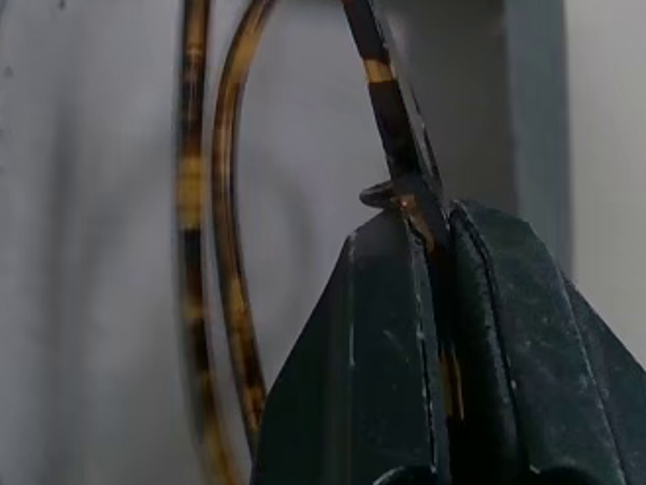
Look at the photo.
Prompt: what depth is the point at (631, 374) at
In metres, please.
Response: 0.067 metres

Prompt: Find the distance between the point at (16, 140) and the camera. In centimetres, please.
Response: 13.9 centimetres

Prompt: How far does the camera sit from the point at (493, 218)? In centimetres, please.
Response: 8.2 centimetres

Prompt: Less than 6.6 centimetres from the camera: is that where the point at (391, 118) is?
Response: No

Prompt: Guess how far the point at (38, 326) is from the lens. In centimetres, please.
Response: 13.2 centimetres

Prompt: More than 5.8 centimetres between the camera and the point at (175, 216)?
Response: Yes

